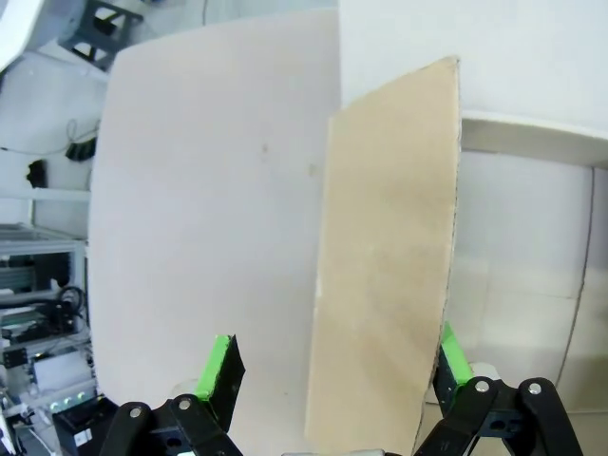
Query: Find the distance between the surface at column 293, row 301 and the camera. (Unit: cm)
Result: Around 35.9 centimeters
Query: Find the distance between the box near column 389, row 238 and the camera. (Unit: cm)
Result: Around 15.7 centimeters
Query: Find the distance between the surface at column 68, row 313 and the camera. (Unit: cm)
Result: Around 157.2 centimeters
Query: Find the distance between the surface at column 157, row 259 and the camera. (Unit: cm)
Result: Around 43.1 centimeters
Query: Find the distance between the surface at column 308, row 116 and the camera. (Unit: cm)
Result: Around 34.7 centimeters
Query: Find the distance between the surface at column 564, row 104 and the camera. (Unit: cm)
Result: Around 17.0 centimeters
